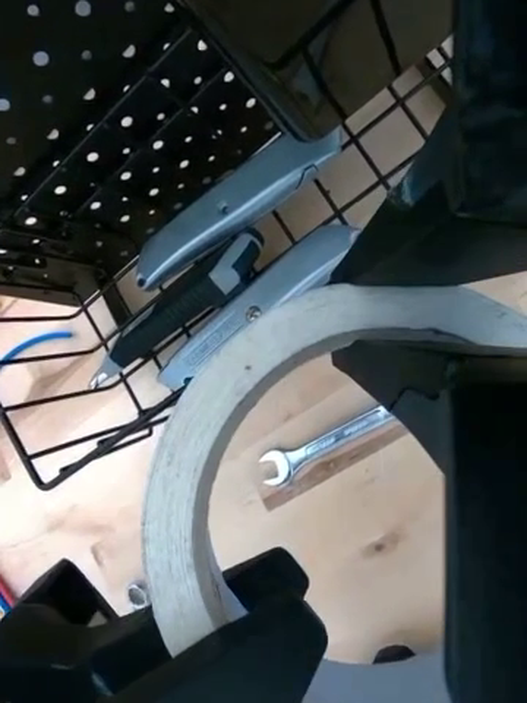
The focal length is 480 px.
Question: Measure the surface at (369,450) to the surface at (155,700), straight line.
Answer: roughly 226 mm

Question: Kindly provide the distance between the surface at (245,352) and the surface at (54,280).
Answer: roughly 269 mm

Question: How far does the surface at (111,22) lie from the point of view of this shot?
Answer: roughly 194 mm

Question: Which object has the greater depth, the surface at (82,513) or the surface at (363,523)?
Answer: the surface at (82,513)

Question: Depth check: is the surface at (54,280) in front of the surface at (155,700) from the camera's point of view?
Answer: no

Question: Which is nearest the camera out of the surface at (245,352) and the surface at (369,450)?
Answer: the surface at (245,352)

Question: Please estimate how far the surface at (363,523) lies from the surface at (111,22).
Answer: roughly 287 mm

